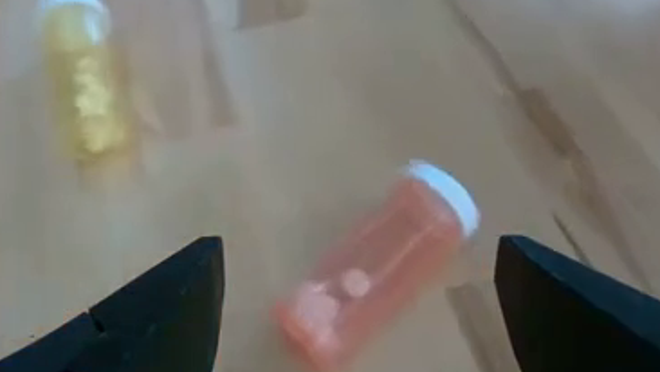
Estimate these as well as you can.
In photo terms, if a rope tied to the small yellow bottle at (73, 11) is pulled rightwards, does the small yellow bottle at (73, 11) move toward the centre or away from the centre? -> toward the centre
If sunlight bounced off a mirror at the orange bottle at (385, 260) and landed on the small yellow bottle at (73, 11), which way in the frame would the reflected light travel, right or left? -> left
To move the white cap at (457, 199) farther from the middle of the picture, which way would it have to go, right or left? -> right
